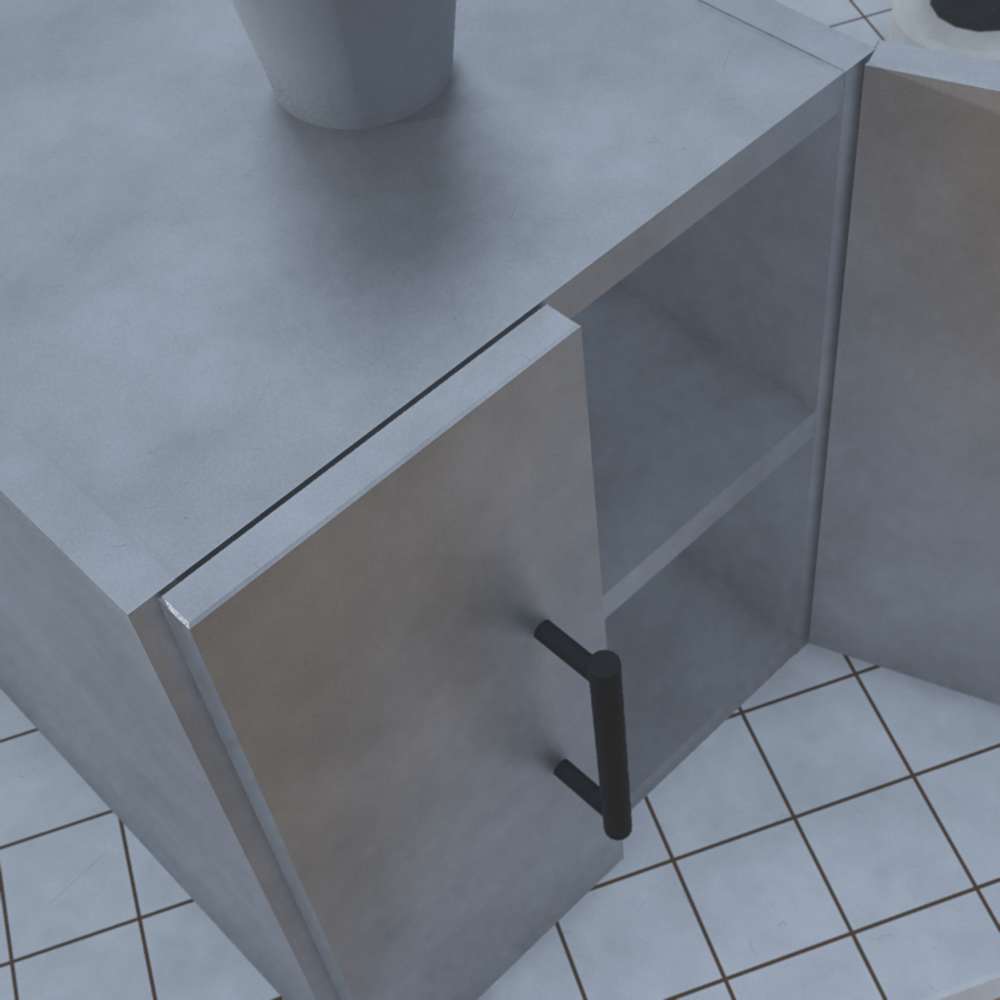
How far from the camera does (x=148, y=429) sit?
44.9 centimetres

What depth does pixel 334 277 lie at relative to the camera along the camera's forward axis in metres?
0.480

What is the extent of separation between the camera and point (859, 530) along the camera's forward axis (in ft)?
2.304

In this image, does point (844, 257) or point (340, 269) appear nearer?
point (340, 269)

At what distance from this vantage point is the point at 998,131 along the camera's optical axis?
51.7 centimetres

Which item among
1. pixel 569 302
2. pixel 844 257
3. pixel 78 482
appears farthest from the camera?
pixel 844 257

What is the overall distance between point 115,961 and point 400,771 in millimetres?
266

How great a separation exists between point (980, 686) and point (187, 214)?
0.443 metres

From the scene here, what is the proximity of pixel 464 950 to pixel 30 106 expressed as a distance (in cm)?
36.4

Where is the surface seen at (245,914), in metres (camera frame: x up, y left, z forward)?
(-0.159, 0.098, 0.615)

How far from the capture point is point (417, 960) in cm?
62.2

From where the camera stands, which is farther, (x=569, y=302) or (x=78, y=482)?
(x=569, y=302)

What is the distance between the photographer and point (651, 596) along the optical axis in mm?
797

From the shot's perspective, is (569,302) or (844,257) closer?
(569,302)

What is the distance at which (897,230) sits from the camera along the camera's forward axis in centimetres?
56.6

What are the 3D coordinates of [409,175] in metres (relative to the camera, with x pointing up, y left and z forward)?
(0.103, 0.029, 0.506)

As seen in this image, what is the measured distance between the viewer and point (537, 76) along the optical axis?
53.2 centimetres

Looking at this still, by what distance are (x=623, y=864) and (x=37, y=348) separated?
0.381 m

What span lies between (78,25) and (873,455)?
1.155ft

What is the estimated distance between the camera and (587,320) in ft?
2.264

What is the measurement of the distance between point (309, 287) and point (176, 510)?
8.8cm

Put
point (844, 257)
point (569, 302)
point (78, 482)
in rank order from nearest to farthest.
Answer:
point (78, 482), point (569, 302), point (844, 257)

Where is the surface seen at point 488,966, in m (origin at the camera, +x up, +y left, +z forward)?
(-0.198, 0.005, 0.678)
